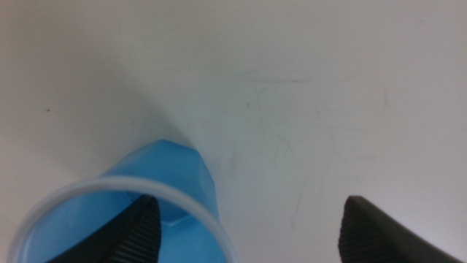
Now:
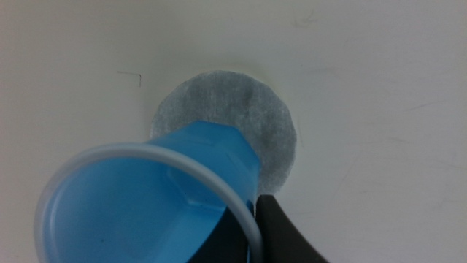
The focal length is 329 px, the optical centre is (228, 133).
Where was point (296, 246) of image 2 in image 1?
on the gripper
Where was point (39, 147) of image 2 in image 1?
out of view
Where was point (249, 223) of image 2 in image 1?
on the gripper
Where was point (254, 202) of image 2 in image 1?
on the gripper
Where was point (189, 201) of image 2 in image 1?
moved
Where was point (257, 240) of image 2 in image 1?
on the gripper
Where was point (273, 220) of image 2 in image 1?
on the gripper
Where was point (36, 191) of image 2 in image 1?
out of view
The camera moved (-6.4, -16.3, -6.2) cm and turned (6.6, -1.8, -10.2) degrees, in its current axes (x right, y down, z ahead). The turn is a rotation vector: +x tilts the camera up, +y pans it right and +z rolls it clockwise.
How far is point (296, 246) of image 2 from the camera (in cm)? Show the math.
In image 1: it moves with the camera, so can't triangulate
Estimated depth ~ 8.2 cm
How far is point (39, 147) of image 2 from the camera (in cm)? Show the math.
In image 1: out of view, so can't triangulate
Estimated depth ~ 20.8 cm
